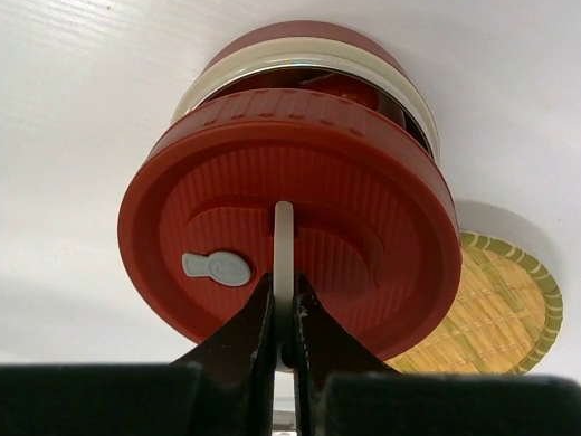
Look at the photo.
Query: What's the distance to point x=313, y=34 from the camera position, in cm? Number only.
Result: 16.0
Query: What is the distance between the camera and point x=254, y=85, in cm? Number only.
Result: 15.3
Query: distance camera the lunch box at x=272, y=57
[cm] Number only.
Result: 14.9
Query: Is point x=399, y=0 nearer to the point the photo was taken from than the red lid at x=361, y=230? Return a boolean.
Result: False
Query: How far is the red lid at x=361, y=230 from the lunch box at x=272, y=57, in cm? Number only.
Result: 6.6
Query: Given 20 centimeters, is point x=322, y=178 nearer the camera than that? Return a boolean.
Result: True
